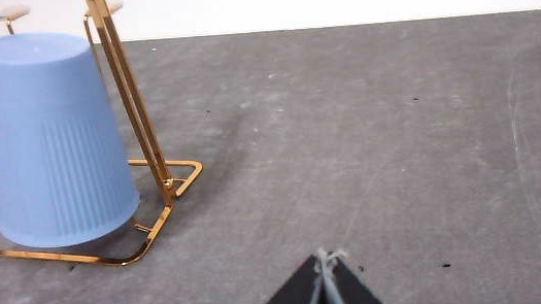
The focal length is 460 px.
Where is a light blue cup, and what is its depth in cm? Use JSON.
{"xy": [64, 188], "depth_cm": 26.2}
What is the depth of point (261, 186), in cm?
38.1
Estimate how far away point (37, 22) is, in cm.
73.5
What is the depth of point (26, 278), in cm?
31.1
